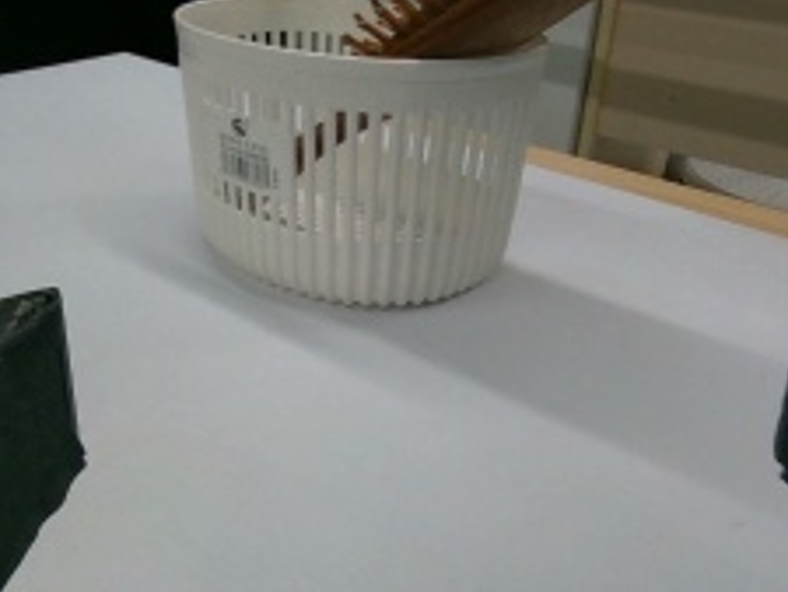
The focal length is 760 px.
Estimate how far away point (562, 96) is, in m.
1.513
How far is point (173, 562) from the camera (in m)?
0.190
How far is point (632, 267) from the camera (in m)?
0.347
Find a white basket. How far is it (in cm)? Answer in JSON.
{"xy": [358, 152], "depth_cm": 27.1}
